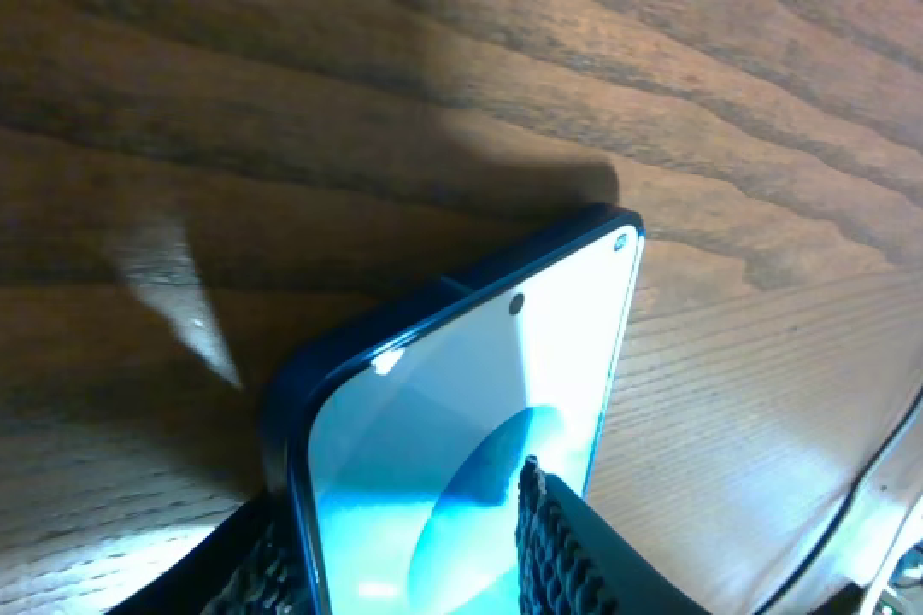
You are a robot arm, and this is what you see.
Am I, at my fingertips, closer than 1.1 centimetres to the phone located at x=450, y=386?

No.

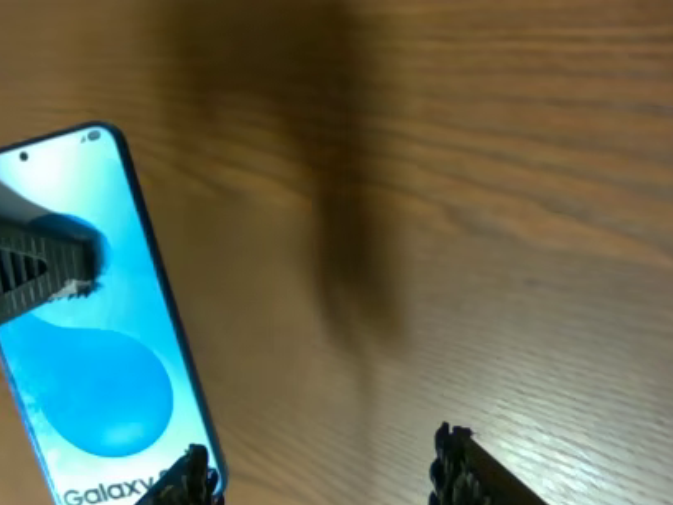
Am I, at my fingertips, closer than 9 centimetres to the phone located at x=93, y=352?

No.

